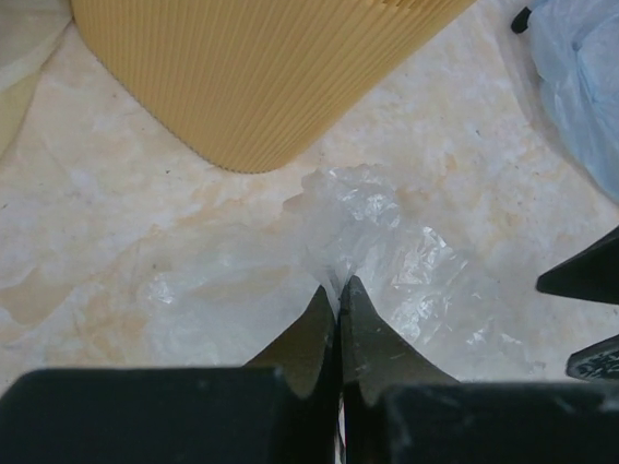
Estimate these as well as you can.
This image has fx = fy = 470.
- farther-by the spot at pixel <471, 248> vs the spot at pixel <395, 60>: 8 inches
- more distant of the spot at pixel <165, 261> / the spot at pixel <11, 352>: the spot at pixel <165, 261>
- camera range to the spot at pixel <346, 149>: 16 inches
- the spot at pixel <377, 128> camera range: 16 inches
